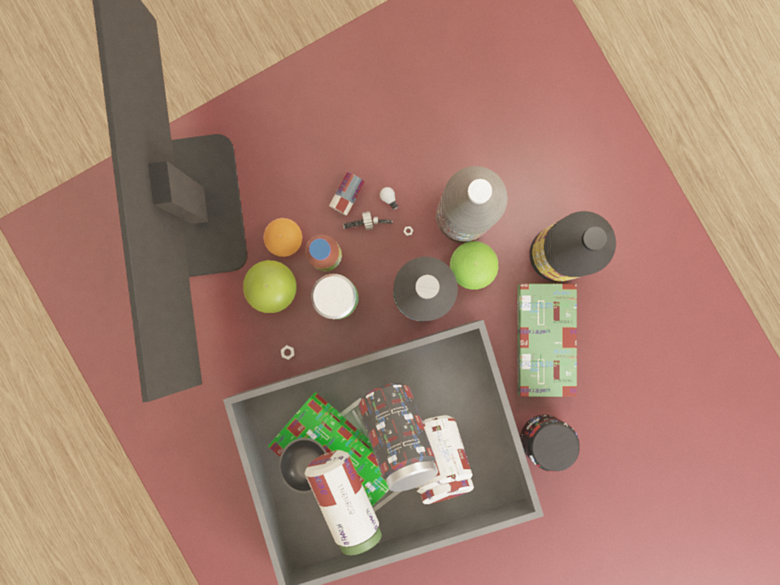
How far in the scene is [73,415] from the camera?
2.431m

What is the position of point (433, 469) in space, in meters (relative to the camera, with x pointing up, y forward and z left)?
(-0.248, 1.452, -0.061)

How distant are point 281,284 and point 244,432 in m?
0.230

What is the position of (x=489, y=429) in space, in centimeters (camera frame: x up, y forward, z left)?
(-21.6, 163.8, -15.7)

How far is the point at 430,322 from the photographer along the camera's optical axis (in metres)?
1.645

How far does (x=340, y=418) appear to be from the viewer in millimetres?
1549

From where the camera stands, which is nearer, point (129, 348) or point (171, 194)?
point (171, 194)

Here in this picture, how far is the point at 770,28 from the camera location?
245.5cm

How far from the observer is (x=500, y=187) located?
1.403 m

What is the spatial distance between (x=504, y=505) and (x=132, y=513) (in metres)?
1.132

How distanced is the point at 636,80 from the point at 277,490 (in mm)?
1381

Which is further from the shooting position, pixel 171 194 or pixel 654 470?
pixel 654 470

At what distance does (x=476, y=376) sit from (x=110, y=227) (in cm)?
62.8

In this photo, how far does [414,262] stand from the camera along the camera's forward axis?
1.406 metres

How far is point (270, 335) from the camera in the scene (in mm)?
1645

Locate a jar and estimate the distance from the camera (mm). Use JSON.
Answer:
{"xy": [344, 502], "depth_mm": 1475}

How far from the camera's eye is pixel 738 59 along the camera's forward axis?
245.3 cm

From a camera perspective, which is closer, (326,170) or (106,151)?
(326,170)

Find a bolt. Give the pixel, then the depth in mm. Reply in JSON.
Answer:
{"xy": [362, 222], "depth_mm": 1631}
